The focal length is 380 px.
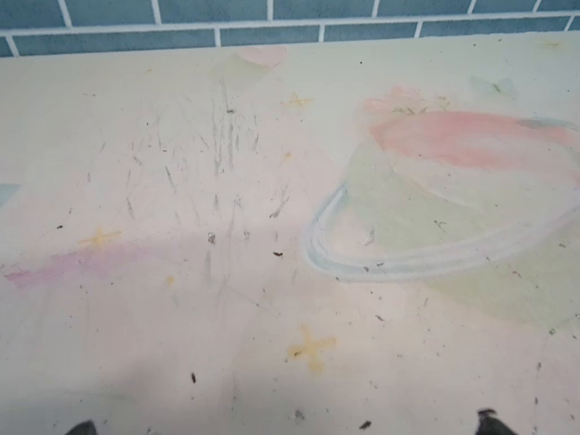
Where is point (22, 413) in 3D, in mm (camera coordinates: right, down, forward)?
(-113, 77, 159)

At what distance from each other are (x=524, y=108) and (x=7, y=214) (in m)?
0.415

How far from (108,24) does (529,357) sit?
1.534 feet

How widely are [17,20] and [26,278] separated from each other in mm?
327

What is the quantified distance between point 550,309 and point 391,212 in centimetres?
9.8

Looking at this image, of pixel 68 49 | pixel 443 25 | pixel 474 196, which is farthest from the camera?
pixel 443 25

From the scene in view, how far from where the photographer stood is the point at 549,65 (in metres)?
0.411

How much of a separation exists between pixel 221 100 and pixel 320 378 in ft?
0.802

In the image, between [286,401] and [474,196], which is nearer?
[286,401]

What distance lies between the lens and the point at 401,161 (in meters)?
0.286

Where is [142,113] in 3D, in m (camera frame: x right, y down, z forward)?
(-0.125, -0.081, 0.318)

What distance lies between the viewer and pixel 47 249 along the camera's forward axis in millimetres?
218

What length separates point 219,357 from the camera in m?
0.178

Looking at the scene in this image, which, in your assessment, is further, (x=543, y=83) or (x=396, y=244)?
(x=543, y=83)

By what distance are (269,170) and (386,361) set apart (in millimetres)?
146

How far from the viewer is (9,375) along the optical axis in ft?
0.555

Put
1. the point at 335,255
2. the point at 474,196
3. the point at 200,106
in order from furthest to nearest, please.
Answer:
the point at 200,106
the point at 474,196
the point at 335,255

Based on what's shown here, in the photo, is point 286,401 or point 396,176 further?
point 396,176

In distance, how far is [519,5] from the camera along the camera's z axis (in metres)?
0.489

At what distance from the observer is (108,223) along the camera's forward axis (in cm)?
23.3

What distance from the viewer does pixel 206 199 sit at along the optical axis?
25.0 cm

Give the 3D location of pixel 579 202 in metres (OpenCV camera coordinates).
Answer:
(0.198, -0.009, 0.264)

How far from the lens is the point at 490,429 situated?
0.086 metres
